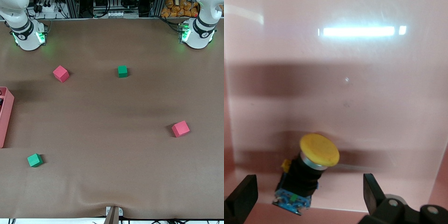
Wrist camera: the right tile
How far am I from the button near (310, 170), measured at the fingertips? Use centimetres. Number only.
0.7
